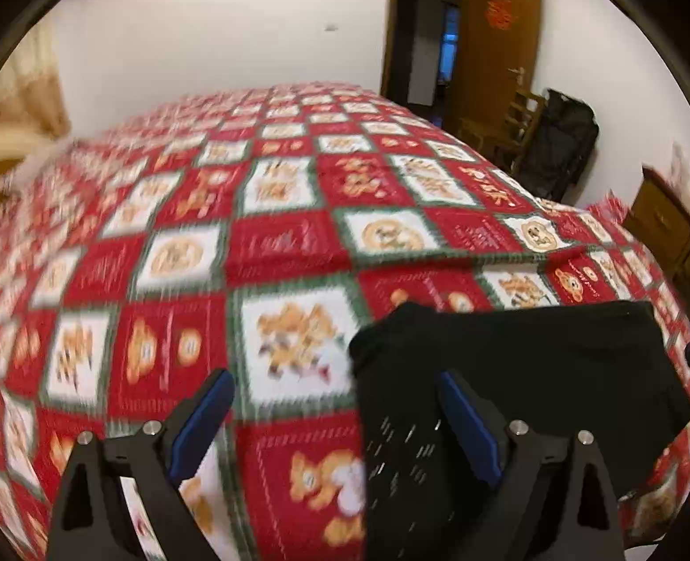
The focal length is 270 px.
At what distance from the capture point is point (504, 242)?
250 mm

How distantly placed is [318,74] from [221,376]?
2.34 m

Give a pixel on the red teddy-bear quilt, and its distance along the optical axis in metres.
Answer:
(271, 242), 0.228 metres

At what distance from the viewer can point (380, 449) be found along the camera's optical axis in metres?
0.11

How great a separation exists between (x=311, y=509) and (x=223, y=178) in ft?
1.17

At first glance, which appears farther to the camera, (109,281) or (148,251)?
(148,251)

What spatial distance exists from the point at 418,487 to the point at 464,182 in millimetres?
364

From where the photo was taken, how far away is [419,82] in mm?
3181

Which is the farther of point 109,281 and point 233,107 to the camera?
point 233,107

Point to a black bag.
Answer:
(562, 145)

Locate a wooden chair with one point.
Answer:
(509, 123)

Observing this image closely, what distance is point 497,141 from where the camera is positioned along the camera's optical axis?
1.44m

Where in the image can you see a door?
(509, 57)

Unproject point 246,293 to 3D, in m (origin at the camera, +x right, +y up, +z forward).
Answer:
(-0.072, -0.009, 0.189)

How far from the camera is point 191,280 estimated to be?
0.19 metres

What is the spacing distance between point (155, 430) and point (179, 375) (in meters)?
0.10

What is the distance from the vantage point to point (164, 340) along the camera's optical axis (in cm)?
15.6

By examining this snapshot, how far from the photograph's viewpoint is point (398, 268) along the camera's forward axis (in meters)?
0.21

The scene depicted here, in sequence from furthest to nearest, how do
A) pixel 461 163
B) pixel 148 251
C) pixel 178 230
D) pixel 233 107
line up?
pixel 233 107 → pixel 461 163 → pixel 178 230 → pixel 148 251

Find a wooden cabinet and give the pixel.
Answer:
[660,225]

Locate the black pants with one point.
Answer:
(509,379)

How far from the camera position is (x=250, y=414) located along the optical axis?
132mm

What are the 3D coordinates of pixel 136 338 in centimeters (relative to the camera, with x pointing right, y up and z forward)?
(-15.3, -4.0, 15.2)
